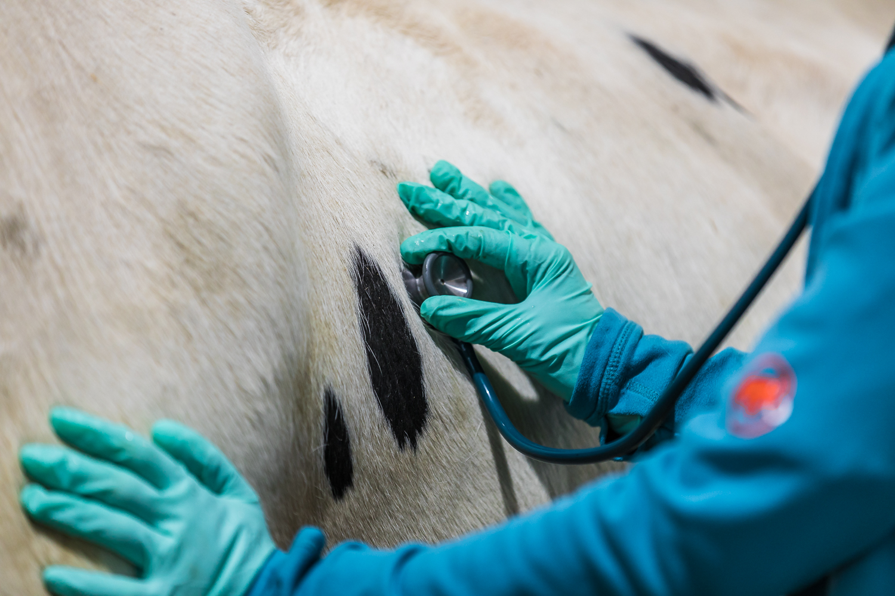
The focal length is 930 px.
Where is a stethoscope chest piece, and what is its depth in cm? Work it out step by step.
Position in the image: (438, 278)
Edges: (404, 282), (472, 275)
Apparent size = √((472 − 404)² + (282 − 275)²) = 68 px
Actual size ≈ 4.8 cm
Depth = focal length × actual size / apparent size = 930 × 4.8 / 68 = 65.6 cm
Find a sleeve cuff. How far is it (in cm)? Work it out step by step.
Position in the image: (602, 368)
Edges: (585, 421), (620, 314)
Apparent size = √((620 − 585)² + (421 − 314)²) = 113 px
Actual size ≈ 8.1 cm
Depth = focal length × actual size / apparent size = 930 × 8.1 / 113 = 66.7 cm
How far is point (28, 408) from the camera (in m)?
0.47
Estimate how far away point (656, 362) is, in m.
0.68
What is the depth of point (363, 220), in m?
0.63
